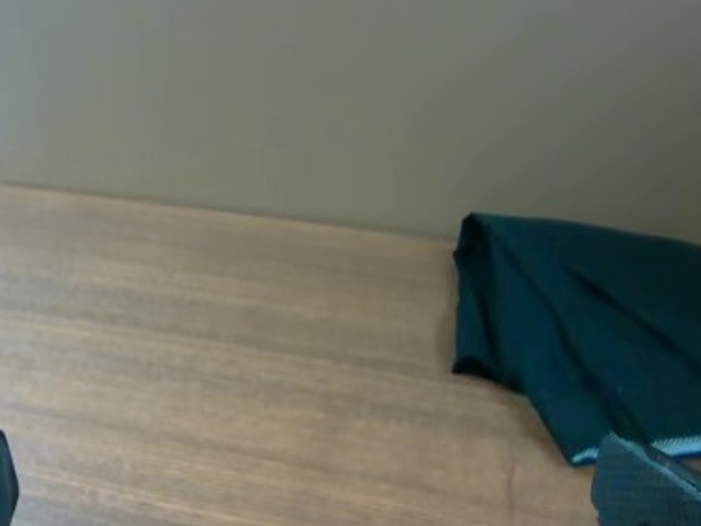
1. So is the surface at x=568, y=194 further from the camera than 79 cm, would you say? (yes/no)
No
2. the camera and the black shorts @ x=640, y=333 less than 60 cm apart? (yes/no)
Yes
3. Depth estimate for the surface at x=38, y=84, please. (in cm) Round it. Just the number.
60
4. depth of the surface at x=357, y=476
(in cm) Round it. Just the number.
34
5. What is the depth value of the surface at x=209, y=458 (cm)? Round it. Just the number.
34
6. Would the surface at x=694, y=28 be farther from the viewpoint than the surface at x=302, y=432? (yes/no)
Yes
